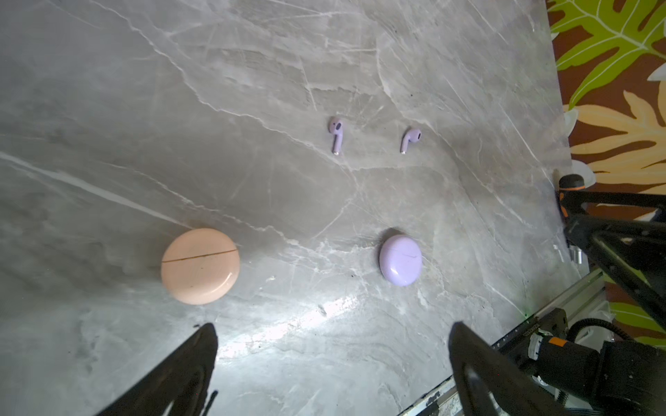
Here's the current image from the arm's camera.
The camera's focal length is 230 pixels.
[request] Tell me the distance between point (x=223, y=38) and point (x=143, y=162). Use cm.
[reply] Roughly 11.6 cm.
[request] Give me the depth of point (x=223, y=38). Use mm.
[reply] Point (x=223, y=38) sits about 198 mm away.
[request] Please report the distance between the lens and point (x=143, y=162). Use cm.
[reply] Approximately 16.8 cm.
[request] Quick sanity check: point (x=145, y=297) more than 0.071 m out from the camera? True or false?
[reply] true
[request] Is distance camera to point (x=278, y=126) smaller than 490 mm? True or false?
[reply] true
